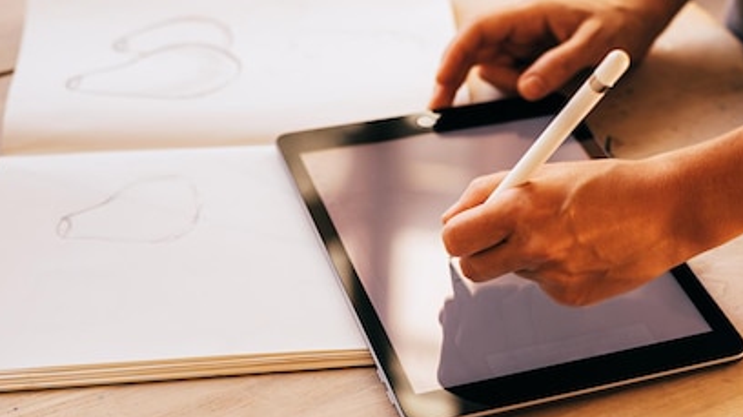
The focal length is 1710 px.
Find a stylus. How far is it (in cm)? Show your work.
Position in the image: (567, 119)
Endpoints: (492, 195), (625, 53)
Size in pixels = √((625 − 492)² + (195 − 53)²) = 195 px
Actual size ≈ 9.5 cm
Distance from the camera = focal length × actual size / size in pixels = 1710 × 9.5 / 195 = 83.3 cm
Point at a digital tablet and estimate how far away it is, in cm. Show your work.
Position in the image: (459, 315)
Endpoints: (277, 141), (656, 377)
Size in pixels = √((656 − 277)² + (377 − 141)²) = 446 px
Actual size ≈ 23.2 cm
Distance from the camera = focal length × actual size / size in pixels = 1710 × 23.2 / 446 = 89.0 cm
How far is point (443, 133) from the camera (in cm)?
98.5
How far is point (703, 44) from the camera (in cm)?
113.0
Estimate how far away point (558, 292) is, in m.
0.878
